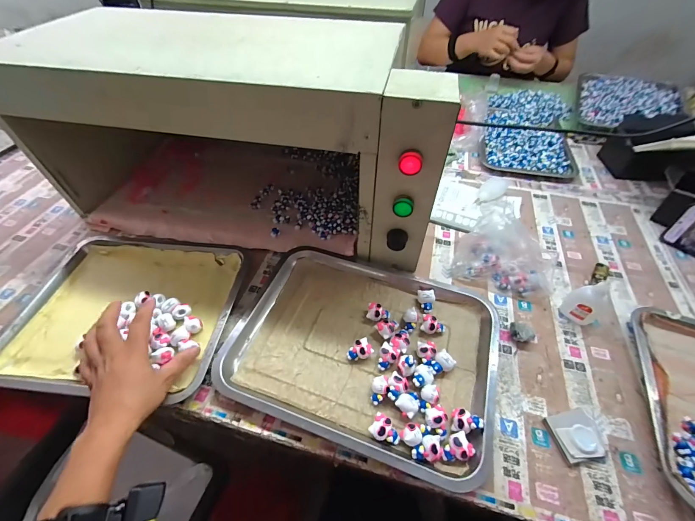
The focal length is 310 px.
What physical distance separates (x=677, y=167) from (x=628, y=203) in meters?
0.086

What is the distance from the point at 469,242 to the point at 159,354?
49.0 centimetres

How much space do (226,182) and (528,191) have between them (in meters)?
0.648

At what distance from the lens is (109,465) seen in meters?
0.293

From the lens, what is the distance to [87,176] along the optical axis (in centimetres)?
58.6

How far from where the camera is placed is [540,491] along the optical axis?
13.26 inches

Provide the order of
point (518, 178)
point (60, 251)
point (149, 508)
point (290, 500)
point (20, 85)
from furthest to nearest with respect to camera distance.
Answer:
1. point (290, 500)
2. point (518, 178)
3. point (60, 251)
4. point (20, 85)
5. point (149, 508)

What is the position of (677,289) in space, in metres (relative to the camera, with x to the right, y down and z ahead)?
(0.511, 0.046, 0.479)

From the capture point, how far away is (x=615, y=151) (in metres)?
0.626

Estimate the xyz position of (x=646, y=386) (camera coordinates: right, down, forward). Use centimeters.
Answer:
(37.9, 16.0, 39.2)

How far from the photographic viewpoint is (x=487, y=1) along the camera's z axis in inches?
35.81

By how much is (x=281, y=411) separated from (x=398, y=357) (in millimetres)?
163

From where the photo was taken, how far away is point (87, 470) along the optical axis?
0.279 metres

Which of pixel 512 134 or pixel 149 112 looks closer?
pixel 149 112

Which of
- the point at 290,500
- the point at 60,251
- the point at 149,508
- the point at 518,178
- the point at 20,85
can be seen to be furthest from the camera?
the point at 290,500

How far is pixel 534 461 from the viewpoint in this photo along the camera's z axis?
0.353 metres

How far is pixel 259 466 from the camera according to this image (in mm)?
884

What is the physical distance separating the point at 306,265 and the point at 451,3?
3.265 ft

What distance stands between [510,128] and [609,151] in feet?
0.689

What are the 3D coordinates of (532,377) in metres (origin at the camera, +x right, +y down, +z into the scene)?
(0.250, 0.158, 0.418)

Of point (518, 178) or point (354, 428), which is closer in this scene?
point (354, 428)

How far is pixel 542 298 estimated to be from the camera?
0.488 m
